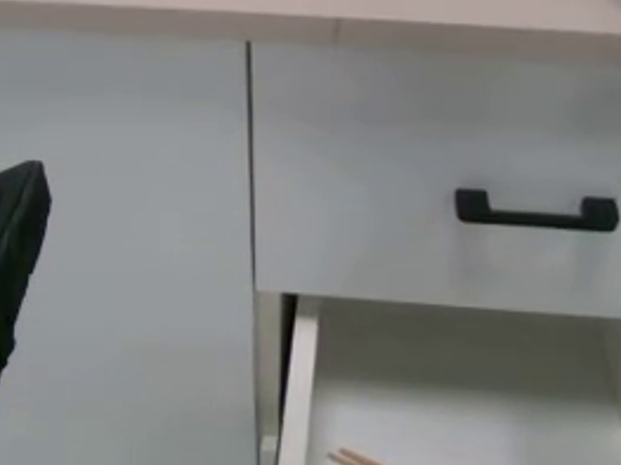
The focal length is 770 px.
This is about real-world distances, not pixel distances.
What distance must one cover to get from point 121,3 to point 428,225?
24.2 centimetres

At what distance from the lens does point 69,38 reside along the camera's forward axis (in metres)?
0.444

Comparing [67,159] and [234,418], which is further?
[234,418]

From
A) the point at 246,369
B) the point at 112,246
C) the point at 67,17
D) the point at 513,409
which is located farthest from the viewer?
the point at 513,409

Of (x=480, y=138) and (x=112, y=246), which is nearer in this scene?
(x=480, y=138)

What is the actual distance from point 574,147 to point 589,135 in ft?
0.036

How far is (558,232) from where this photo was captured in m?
0.521

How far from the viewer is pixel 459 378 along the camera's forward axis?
2.420 feet

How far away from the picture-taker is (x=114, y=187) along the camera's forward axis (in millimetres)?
516

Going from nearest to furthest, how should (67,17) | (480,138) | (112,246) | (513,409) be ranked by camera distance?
1. (67,17)
2. (480,138)
3. (112,246)
4. (513,409)

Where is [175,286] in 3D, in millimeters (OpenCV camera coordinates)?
(-101, 40, 575)

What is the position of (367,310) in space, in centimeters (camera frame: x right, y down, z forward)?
(5.6, 7.9, 78.9)

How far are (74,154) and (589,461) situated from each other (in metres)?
0.503

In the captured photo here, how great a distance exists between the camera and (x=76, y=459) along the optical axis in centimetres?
74.0

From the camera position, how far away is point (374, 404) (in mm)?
713

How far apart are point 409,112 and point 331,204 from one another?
0.086m

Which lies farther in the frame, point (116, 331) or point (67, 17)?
point (116, 331)

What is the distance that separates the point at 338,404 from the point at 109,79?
382 mm

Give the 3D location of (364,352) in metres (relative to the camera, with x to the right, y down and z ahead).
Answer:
(0.051, 0.117, 0.753)

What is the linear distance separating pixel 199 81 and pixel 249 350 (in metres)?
0.246

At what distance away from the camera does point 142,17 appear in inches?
16.38

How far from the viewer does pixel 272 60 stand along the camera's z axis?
0.444m

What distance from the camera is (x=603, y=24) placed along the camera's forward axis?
416 mm
